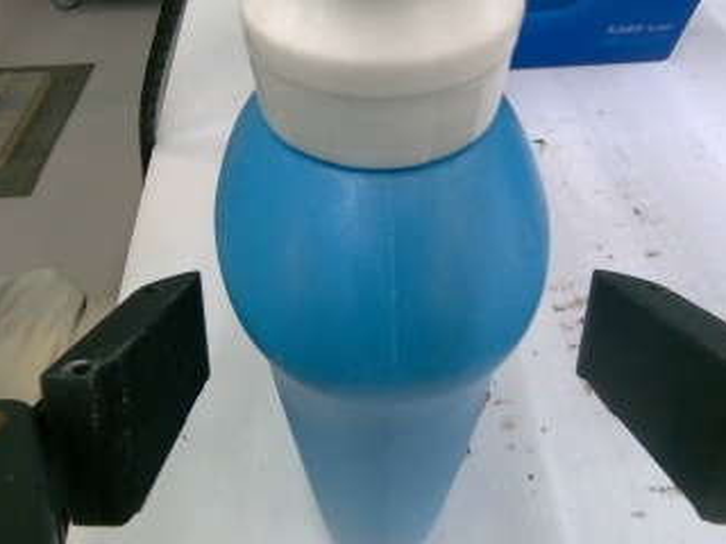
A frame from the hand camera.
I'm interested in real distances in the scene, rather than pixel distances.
> Now find how far the spot at column 552, row 35 is from the spot at column 649, row 323.
33.8 cm
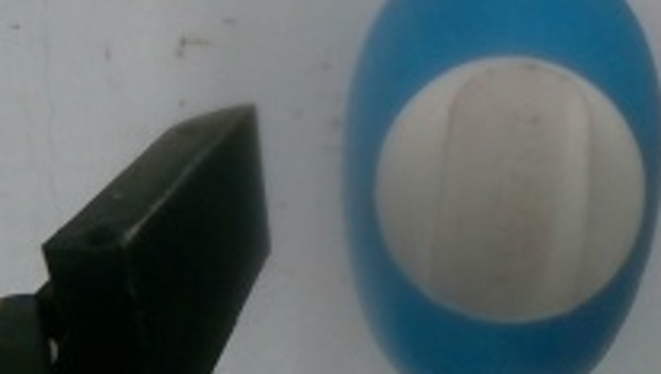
> Now find how far the spot at column 624, row 343 is from the spot at column 538, row 314.
20.9 cm
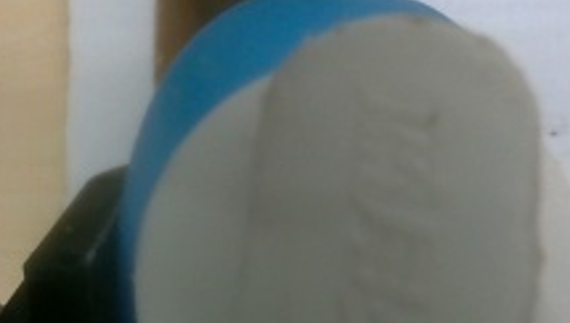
> Now find how far the spot at column 78, row 115 is from the spot at column 22, row 146.
5.5 cm
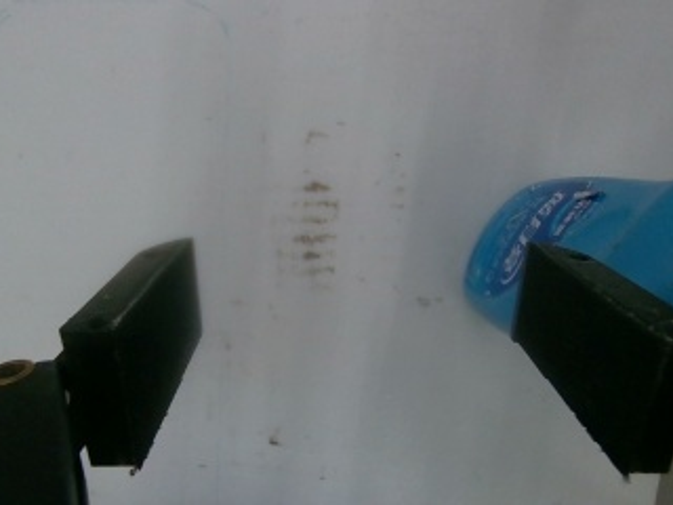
> Now find how far the spot at column 457, row 110 is from the spot at column 404, row 209.
6.9 cm
